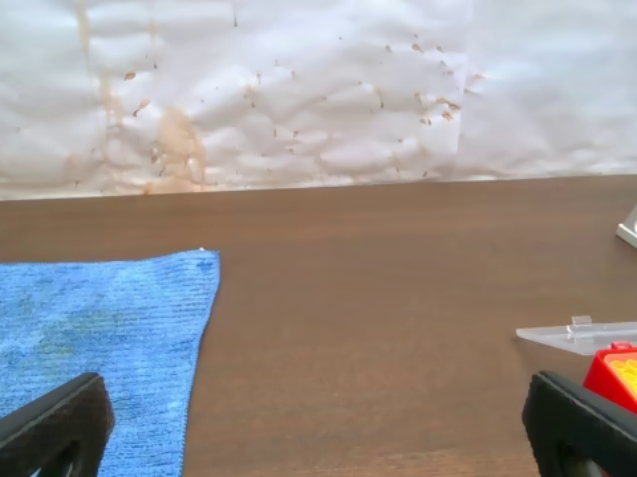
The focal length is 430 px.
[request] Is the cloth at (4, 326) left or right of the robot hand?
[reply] Left
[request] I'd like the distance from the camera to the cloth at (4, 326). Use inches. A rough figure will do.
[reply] 14 in
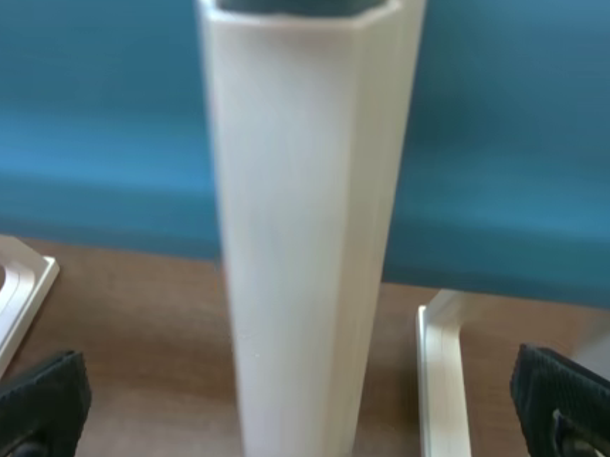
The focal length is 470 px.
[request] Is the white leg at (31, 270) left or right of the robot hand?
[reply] Left
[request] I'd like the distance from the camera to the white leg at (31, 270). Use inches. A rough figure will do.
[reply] 12 in
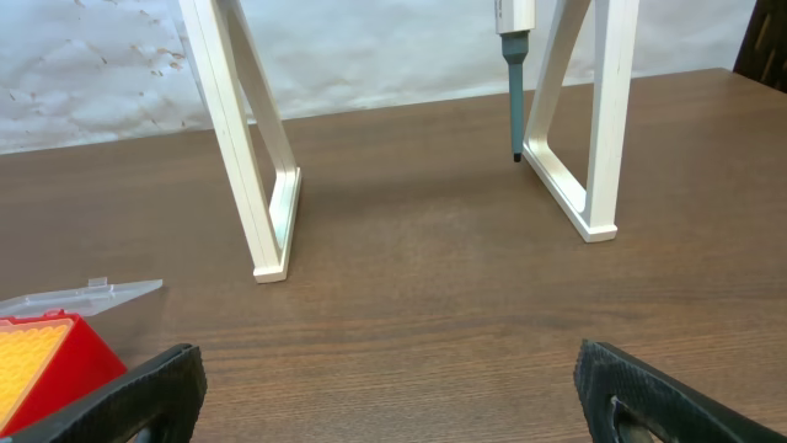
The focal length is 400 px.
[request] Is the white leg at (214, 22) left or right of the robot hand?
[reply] Left
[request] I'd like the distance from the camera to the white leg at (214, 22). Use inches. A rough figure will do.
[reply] 10 in
